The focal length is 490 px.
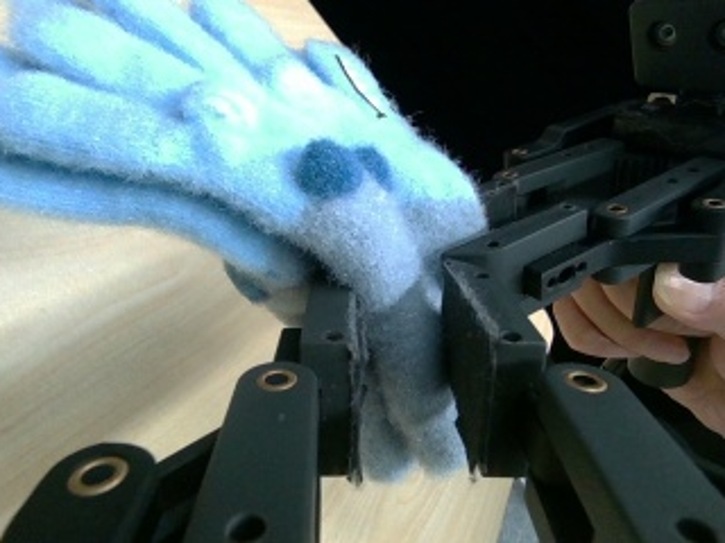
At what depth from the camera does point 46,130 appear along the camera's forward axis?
7.7 centimetres

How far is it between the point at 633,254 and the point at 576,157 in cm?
5.1

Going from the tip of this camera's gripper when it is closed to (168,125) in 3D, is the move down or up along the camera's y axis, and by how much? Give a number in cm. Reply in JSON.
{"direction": "up", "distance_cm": 3.2}

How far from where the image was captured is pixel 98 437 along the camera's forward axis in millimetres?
175

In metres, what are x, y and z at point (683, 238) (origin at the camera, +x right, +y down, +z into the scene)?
(0.081, -0.008, 0.124)

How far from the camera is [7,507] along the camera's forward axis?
0.149 meters

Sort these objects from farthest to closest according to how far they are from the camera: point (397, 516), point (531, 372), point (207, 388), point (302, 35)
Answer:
point (302, 35) > point (397, 516) > point (207, 388) > point (531, 372)

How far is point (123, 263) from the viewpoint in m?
0.216

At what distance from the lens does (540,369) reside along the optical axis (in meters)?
0.069

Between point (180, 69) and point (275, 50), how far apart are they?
0.084ft

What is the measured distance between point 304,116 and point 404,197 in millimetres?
27

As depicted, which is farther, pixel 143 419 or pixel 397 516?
pixel 397 516

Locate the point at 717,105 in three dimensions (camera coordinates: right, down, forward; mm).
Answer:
(114, -53, 157)

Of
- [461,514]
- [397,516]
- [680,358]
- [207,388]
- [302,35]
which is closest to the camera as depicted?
[680,358]

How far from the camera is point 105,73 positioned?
85 mm

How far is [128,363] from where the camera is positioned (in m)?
0.196

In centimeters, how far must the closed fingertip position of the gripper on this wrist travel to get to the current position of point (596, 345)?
12.1

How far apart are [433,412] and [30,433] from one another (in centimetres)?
14.4

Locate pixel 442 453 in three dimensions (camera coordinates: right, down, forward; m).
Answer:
(0.016, 0.037, 0.099)

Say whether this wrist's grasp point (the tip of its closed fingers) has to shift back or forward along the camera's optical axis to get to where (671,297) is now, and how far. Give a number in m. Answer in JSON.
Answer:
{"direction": "forward", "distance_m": 0.032}

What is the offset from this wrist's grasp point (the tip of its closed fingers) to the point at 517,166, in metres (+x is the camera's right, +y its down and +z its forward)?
(0.045, -0.044, 0.058)

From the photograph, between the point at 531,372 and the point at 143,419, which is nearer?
the point at 531,372

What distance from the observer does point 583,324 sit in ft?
0.652

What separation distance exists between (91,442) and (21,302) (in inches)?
2.30

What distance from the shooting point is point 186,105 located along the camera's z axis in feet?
0.280

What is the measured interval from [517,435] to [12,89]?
9.5 cm
